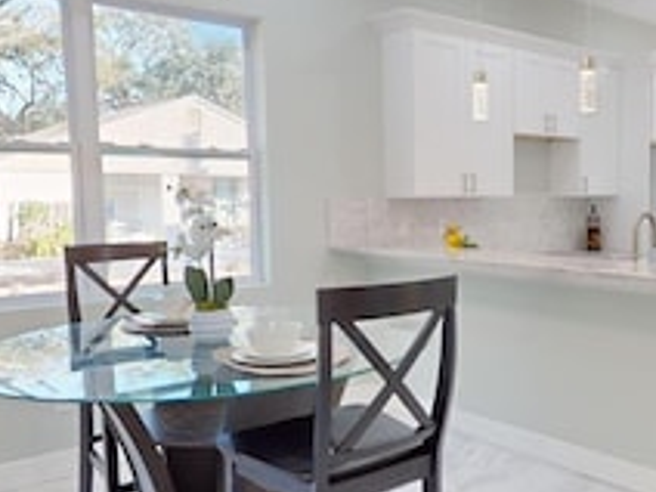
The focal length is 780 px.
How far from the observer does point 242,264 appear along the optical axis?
4333 millimetres

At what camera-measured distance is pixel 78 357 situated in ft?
7.69

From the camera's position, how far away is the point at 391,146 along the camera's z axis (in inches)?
180

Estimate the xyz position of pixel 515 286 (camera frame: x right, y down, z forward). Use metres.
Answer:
(0.91, 0.19, 3.60)

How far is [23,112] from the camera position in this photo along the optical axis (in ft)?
12.3

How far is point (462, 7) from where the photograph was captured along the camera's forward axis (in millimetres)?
5047

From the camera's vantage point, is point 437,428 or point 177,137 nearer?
point 437,428

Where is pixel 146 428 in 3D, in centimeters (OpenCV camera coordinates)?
(-46, 51, 231)

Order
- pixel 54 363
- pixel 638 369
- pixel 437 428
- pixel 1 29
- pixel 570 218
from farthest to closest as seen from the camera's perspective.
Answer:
pixel 570 218, pixel 1 29, pixel 638 369, pixel 54 363, pixel 437 428

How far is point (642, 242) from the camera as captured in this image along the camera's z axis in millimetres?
5659

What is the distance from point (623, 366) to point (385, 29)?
2.44 meters

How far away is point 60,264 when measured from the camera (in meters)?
3.86

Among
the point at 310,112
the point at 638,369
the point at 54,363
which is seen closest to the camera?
the point at 54,363

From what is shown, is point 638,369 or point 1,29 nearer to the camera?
point 638,369

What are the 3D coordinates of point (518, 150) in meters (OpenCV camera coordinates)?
(1.40, -0.69, 5.43)

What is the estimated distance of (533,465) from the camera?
11.3 ft

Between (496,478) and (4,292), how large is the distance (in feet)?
7.42

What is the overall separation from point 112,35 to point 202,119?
54cm

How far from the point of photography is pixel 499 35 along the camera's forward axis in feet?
15.5

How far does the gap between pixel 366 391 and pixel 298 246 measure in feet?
2.99

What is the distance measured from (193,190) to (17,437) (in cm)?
134

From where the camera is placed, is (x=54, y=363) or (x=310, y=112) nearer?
(x=54, y=363)

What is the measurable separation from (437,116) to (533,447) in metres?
1.98
